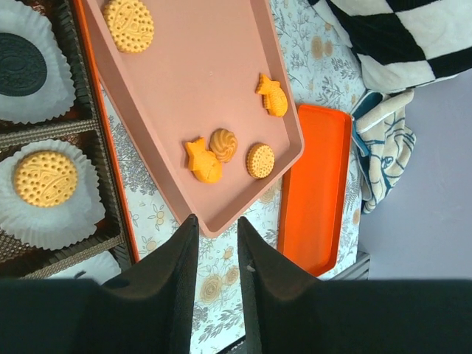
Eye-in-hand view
Operator: Given the fingertips' 0.23 meters straight-line range, does the fish-shaped cookie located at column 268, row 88 lie in range? (Y/N)
Robot: N
Operator: Picture-wise, does getting the fish-shaped cookie to the swirl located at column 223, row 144 require moving it down or up?
Robot: down
Operator: Judging by the image, which way, down or up, should the tray located at column 179, row 86 go to reach the swirl?
Robot: down
Operator: With respect to the tray located at column 179, row 86, is the fish-shaped cookie on the right or the left as seen in the photo?
Robot: right
Operator: So if the arm pushes the gripper 0.35 meters forward, do the fingertips end up past the swirl or not? (Y/N)
Robot: Y
